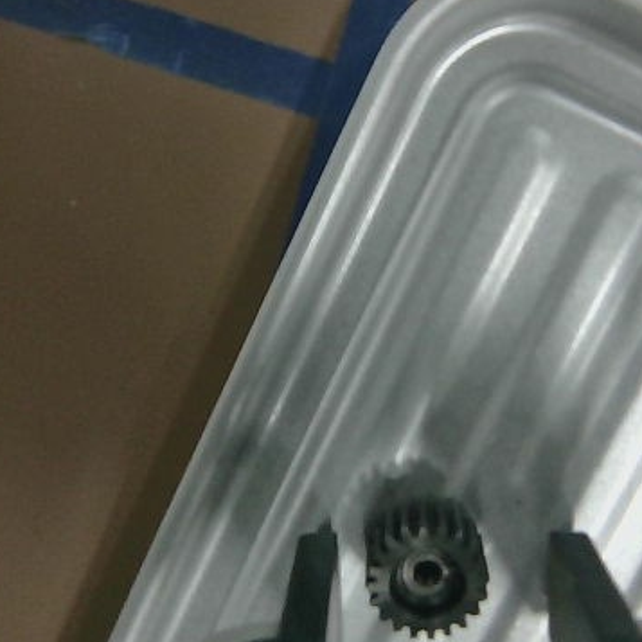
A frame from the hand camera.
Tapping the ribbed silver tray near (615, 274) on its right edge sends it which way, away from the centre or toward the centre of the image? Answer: toward the centre
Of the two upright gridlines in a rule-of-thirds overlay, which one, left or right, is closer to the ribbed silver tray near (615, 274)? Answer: right
